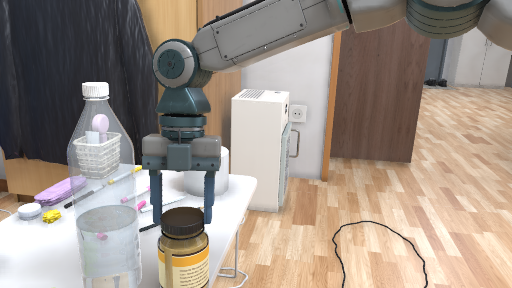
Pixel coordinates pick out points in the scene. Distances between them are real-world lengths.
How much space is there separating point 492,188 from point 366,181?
61.1cm

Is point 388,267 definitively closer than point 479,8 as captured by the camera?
No

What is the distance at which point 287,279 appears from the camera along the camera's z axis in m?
1.136

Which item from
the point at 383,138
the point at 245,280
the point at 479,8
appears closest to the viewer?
the point at 479,8

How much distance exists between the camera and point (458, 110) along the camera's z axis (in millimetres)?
3747

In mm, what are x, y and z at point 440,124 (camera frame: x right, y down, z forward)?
(1529, -162, 3143)

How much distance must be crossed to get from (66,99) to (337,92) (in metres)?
1.376

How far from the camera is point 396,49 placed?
2.001m

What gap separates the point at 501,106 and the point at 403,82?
8.851ft

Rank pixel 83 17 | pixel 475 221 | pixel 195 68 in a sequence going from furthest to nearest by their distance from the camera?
pixel 475 221 > pixel 83 17 > pixel 195 68

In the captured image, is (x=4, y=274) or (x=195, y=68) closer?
(x=195, y=68)

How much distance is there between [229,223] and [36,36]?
0.941 m

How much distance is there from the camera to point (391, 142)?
2.146m

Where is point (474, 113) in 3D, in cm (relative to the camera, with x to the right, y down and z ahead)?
(209.1, -29.2, 362.9)

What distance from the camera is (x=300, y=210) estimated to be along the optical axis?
1571 millimetres

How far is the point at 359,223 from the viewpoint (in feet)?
4.859

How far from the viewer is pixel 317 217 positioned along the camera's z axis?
4.977 feet

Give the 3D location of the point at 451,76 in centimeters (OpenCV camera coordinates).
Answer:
(285.4, -98.5, 553.7)

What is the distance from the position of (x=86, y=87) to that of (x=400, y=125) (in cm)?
190.2

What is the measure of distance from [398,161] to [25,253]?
1.930m

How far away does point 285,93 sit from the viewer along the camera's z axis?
1.578m

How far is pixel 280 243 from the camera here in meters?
1.325

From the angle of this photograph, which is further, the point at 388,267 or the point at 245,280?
the point at 388,267
